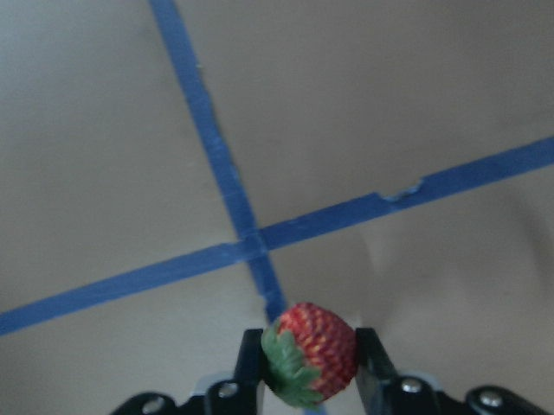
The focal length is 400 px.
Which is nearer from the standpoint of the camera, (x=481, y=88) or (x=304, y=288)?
(x=481, y=88)

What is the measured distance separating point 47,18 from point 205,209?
0.321 ft

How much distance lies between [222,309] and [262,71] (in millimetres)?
98

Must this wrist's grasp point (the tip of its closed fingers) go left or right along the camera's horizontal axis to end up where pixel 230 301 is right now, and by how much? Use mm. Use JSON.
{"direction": "left", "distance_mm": 32}

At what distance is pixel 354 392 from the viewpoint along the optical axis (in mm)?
169

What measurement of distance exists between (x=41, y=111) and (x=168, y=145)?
56 mm

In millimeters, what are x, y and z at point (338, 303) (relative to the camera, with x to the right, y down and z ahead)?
(25, 38, 163)

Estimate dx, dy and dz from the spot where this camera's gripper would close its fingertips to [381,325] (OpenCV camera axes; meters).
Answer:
(0.029, -0.011, 0.002)

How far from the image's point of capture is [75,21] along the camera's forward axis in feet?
0.51

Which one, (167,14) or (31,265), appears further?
(31,265)

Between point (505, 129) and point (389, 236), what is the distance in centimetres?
5.7

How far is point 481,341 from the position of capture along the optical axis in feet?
0.52

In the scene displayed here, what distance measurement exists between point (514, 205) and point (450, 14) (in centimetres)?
7.3

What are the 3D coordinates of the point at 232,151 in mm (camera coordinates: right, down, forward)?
(-18, -23, 158)

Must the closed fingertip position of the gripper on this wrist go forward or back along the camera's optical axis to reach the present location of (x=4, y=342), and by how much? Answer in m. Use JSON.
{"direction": "forward", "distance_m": 0.026}

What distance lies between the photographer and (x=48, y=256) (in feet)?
0.58

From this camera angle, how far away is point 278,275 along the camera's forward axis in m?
0.16

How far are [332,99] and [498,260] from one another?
0.09m

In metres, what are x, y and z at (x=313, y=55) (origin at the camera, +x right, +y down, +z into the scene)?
(0.013, -0.057, 0.148)

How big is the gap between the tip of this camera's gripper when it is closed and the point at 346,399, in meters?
0.03

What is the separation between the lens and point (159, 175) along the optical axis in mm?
163

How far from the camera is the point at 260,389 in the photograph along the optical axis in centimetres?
13.3

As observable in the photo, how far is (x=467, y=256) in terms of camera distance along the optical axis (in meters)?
0.15

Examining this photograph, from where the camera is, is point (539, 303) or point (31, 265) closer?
point (539, 303)

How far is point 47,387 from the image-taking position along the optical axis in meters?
0.19
